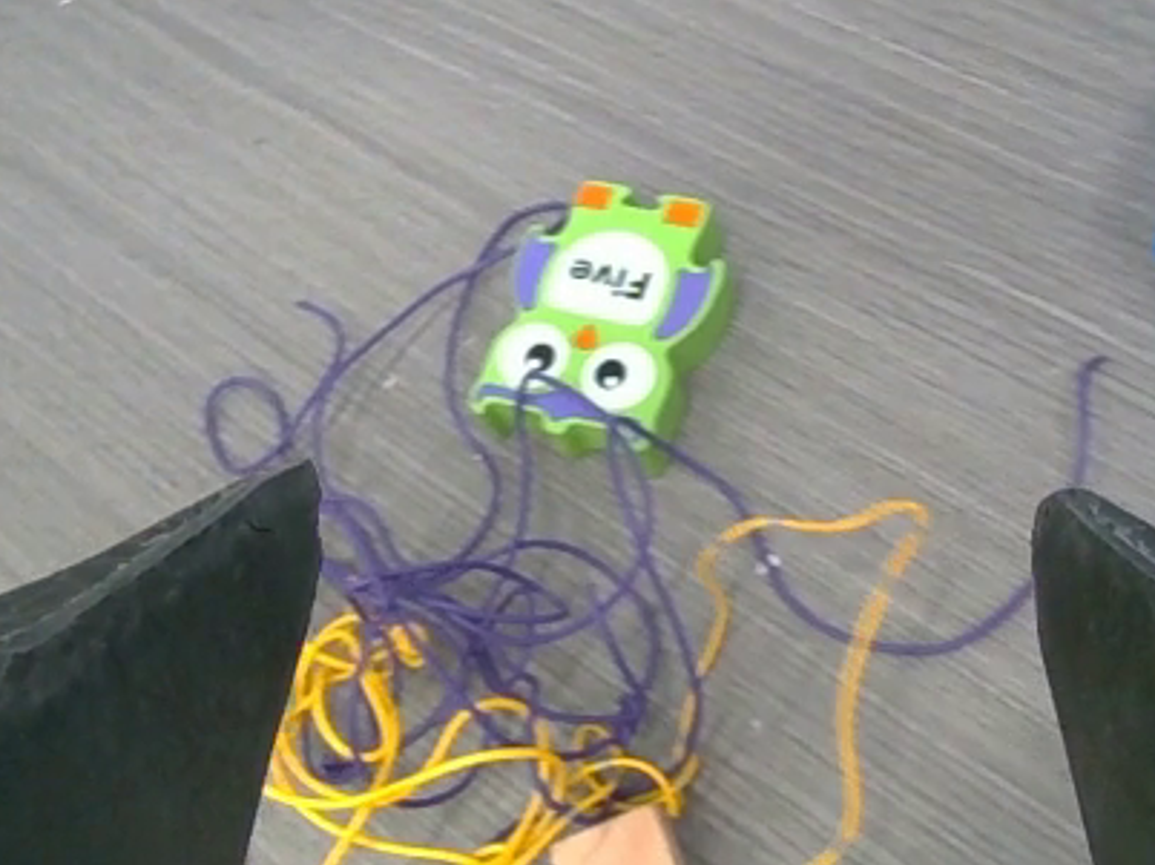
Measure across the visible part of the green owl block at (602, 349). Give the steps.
True size ≈ 6.7 cm
Edge pixels: (571, 451), (649, 202)
Size in the image = √((649 − 571)² + (451 − 202)²) = 261 px
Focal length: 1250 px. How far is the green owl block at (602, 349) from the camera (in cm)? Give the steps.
Distance from the camera = focal length × true size ÷ size in the image = 1250 × 6.7 ÷ 261 = 32.1 cm
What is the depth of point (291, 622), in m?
0.142
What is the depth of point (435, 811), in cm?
28.2
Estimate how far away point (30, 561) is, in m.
0.331
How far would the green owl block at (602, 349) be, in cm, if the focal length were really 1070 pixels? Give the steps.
Distance from the camera = focal length × true size ÷ size in the image = 1070 × 6.7 ÷ 261 = 27.5 cm
